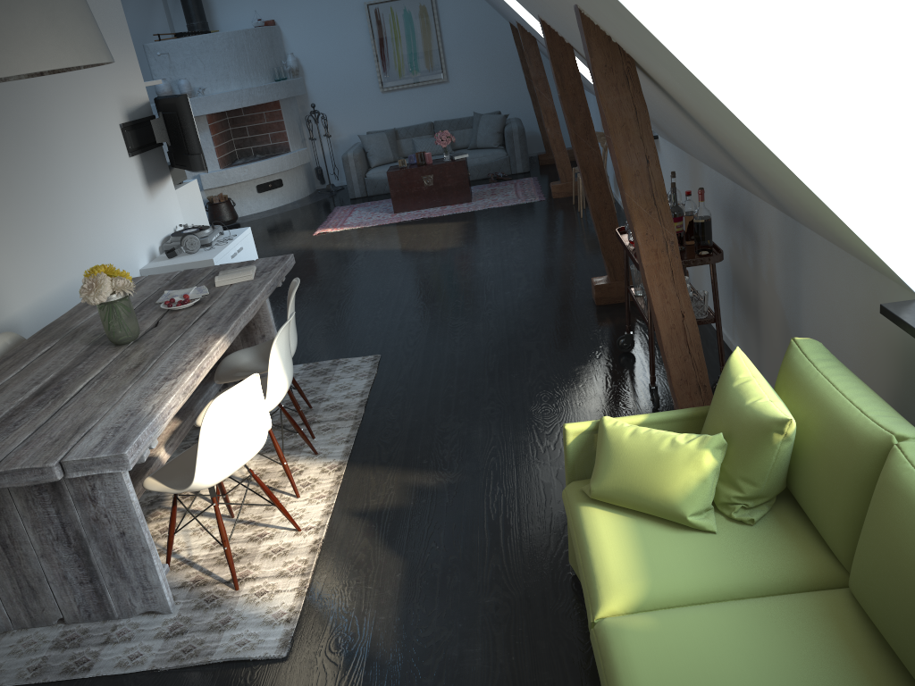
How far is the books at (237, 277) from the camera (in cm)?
437.9
